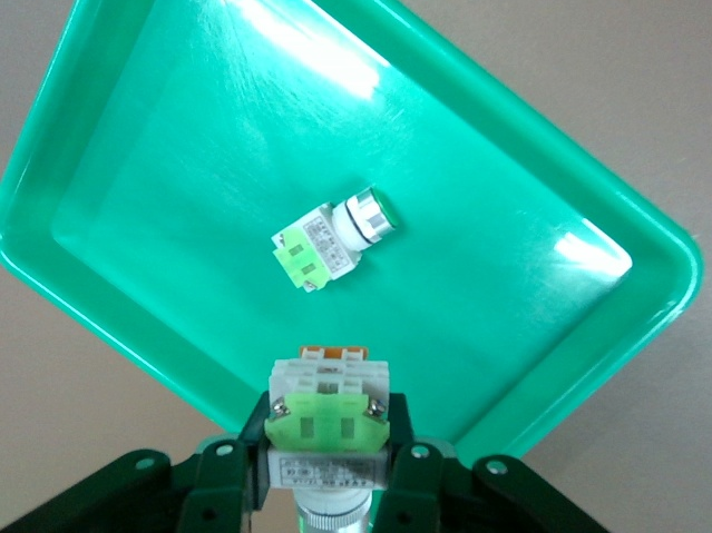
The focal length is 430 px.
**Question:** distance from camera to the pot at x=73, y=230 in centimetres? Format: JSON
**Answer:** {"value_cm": null}

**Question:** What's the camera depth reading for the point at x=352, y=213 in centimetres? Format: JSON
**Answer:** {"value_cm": 21.8}

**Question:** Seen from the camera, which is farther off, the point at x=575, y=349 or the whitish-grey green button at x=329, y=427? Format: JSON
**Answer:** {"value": "point at x=575, y=349"}

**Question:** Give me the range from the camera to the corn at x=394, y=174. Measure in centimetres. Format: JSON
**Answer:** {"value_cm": null}

